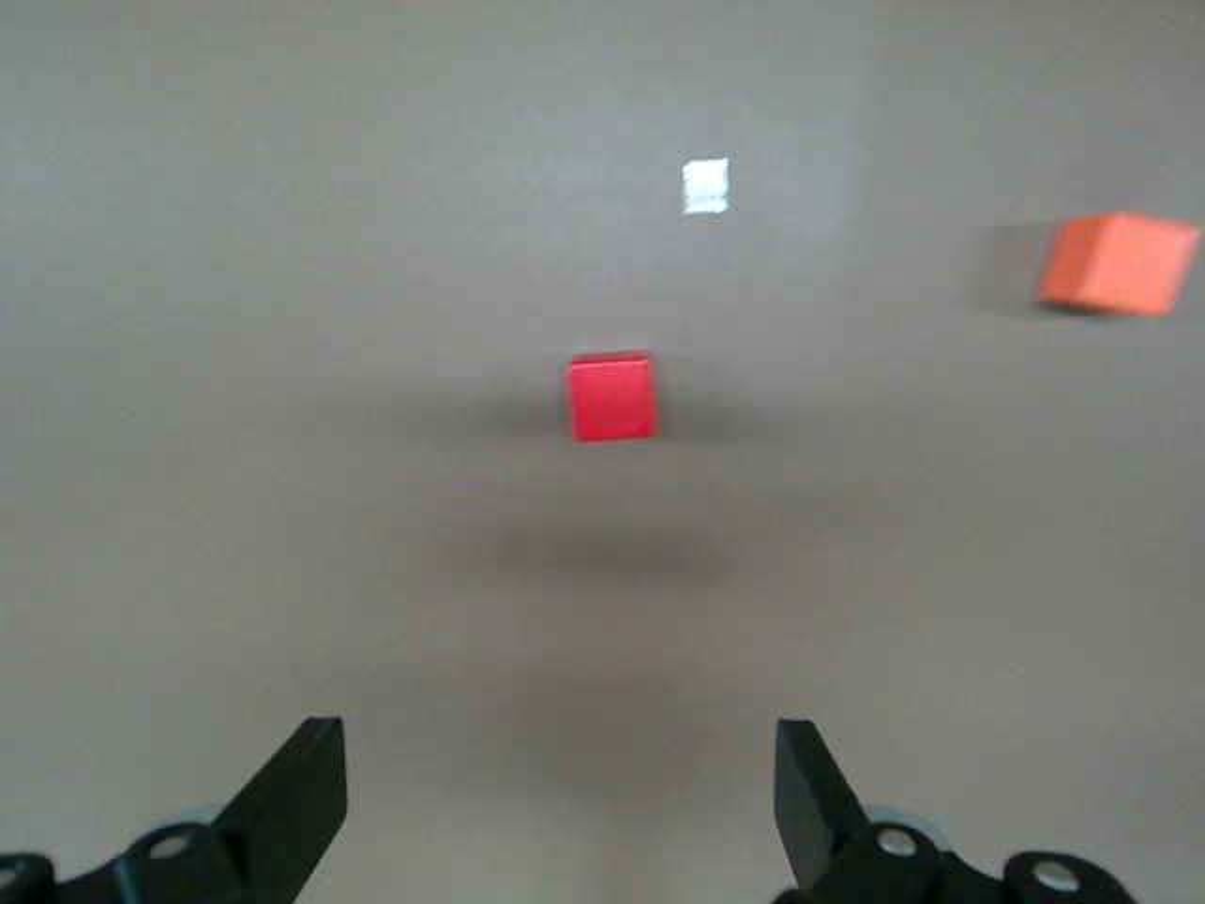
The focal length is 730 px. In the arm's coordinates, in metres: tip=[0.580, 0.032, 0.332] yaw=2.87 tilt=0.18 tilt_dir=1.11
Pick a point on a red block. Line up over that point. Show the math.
Red block: pixel (612, 396)
Spot straight below the gripper: (606, 439)
Offset right in the picture: about 0.004 m
Offset up in the picture: about 0.026 m
Picture right, in the arm's axes = (cos(yaw), sin(yaw)) = (cos(2.87), sin(2.87)) = (-0.963, 0.268)
Picture up, in the arm's axes = (-sin(yaw), cos(yaw)) = (-0.268, -0.963)
Move = offset right * picture right + offset up * picture up = 0.004 * (-0.963, 0.268) + 0.026 * (-0.268, -0.963) = (-0.011, -0.024) m
Goal = tip + move = (0.580, 0.032) + (-0.011, -0.024) = (0.569, 0.008) m
Length of the move = sqrt((-0.011)^2 + (-0.024)^2) = 0.026 m
Lined up already (within 0.02 m)? 0.026 >= 0.02, so no
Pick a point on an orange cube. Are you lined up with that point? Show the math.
Orange cube: pixel (1115, 262)
Spot straight below the gripper: (606, 439)
Offset right in the picture: about 0.288 m
Offset up in the picture: about 0.099 m
Picture right, in the arm's axes = (cos(yaw), sin(yaw)) = (cos(2.87), sin(2.87)) = (-0.963, 0.268)
Picture up, in the arm's axes = (-sin(yaw), cos(yaw)) = (-0.268, -0.963)
Move = offset right * picture right + offset up * picture up = 0.288 * (-0.963, 0.268) + 0.099 * (-0.268, -0.963) = (-0.304, -0.018) m
Goal = tip + move = (0.580, 0.032) + (-0.304, -0.018) = (0.276, 0.014) m
Length of the move = sqrt((-0.304)^2 + (-0.018)^2) = 0.305 m
Lined up (within 0.02 m)? 0.305 >= 0.02, so no
